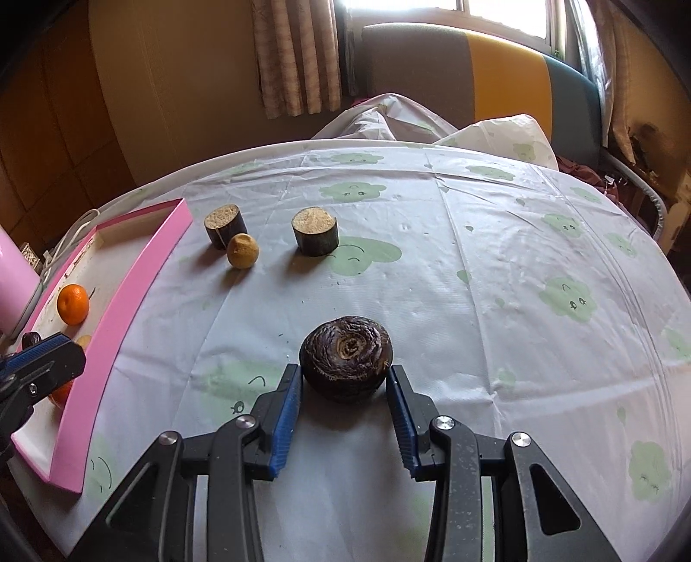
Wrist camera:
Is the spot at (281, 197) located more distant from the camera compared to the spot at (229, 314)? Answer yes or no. yes
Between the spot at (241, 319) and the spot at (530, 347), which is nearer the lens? It looks like the spot at (530, 347) is nearer.
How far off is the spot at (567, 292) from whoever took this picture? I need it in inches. The depth is 6.0 in.
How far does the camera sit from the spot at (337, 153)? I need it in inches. Looks like 13.0 in.
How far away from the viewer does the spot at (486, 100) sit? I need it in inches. 25.6 in or so.
